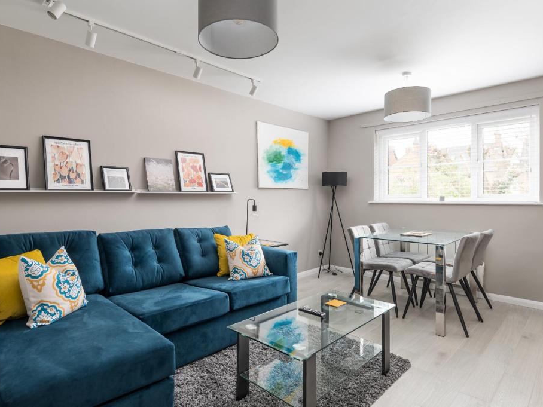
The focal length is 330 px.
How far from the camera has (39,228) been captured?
2640 mm

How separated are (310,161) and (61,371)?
439 centimetres

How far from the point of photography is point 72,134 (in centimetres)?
282

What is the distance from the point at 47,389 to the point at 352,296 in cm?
206

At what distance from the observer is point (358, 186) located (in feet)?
17.4

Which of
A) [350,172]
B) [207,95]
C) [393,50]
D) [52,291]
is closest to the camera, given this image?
[52,291]

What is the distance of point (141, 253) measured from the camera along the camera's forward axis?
2.80 m

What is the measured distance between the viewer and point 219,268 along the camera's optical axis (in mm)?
3206

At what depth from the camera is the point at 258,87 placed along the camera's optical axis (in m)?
3.95

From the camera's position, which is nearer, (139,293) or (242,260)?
(139,293)

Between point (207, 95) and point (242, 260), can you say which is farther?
point (207, 95)

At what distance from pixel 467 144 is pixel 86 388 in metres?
4.67

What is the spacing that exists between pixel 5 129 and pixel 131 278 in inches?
58.9

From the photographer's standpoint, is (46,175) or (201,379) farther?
(46,175)

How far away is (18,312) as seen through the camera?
193 cm

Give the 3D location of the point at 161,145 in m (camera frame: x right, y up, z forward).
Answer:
(-1.14, 0.60, 3.43)

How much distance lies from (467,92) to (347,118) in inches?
67.3

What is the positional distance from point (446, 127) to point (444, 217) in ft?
3.90

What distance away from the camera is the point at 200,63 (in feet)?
10.4

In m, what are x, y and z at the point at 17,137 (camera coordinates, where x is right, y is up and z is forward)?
(-1.99, 0.51, 2.53)

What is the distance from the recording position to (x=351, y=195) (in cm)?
539

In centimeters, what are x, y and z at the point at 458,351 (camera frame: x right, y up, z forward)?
(148, -117, 269)

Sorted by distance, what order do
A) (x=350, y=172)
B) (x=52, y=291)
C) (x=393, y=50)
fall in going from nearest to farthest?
(x=52, y=291), (x=393, y=50), (x=350, y=172)
